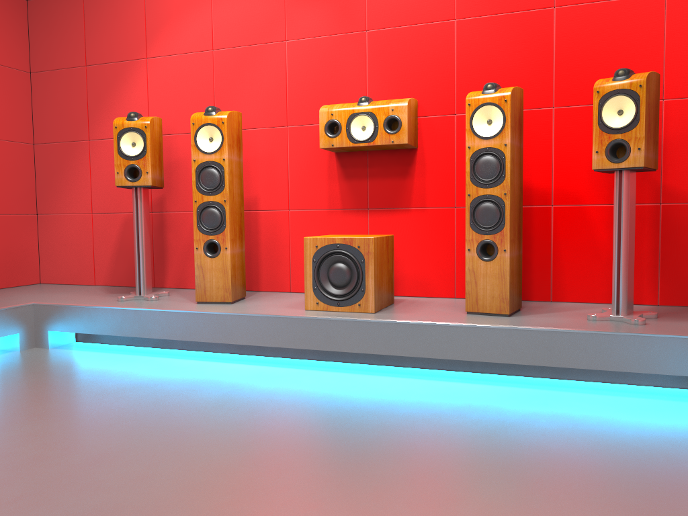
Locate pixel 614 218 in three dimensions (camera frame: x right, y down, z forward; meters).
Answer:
(1.15, -0.17, 2.53)

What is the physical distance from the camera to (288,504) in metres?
1.47

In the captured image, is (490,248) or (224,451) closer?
(224,451)

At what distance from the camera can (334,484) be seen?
1.58 metres

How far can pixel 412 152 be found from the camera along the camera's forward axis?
3.31 m

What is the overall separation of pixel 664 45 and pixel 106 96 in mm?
3338

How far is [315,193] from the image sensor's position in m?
3.53

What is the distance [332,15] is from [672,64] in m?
1.79

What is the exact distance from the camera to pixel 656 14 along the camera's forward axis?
9.37 feet

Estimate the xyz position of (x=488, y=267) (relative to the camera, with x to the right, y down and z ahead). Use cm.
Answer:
(65, 4, 269)

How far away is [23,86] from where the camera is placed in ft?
13.7

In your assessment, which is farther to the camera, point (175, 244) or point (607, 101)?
point (175, 244)

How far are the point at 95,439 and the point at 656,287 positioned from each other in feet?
8.49

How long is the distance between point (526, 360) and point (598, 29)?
5.63ft

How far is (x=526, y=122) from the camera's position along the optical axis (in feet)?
10.2

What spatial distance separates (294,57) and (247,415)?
2229 millimetres

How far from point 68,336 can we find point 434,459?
2498mm

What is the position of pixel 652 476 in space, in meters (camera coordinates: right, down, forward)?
(0.83, 0.59, 1.60)

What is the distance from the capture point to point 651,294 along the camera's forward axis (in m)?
2.95

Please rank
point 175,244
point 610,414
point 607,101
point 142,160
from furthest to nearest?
1. point 175,244
2. point 142,160
3. point 607,101
4. point 610,414

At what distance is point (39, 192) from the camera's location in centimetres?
426

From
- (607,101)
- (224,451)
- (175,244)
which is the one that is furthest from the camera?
(175,244)

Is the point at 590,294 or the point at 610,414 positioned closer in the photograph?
the point at 610,414
